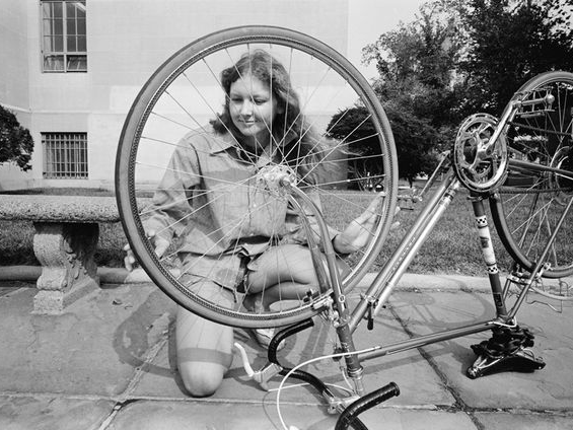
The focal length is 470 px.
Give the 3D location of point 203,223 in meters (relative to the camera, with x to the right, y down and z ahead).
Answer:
(-0.37, 0.04, 2.08)

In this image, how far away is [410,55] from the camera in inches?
1096

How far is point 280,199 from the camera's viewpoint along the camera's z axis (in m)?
1.59

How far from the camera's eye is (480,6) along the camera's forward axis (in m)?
15.9

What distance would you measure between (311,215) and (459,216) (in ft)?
17.0

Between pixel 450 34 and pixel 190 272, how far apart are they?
2839cm

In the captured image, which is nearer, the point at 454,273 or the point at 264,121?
the point at 264,121

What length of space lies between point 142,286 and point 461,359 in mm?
2078

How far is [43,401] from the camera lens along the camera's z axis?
1.78 metres

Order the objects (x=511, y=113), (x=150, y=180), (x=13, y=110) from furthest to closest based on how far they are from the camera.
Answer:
(x=13, y=110)
(x=150, y=180)
(x=511, y=113)

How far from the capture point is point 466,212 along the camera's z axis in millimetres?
7157

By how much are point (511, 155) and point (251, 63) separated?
123 centimetres

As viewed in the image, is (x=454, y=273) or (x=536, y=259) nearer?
(x=536, y=259)

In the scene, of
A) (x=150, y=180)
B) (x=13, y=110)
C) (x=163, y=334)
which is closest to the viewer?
(x=163, y=334)

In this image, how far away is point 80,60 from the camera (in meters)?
14.1

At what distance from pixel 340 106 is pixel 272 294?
34.0 feet

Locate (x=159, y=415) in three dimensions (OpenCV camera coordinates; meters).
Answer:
(-0.45, 0.72, 1.69)

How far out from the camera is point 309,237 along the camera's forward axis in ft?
5.36

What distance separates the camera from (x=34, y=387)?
1.87 metres

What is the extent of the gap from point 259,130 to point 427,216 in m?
0.74

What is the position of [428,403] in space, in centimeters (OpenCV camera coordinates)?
(54, 72, 179)

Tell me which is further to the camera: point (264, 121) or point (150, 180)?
point (150, 180)

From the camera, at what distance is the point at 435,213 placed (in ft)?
5.75
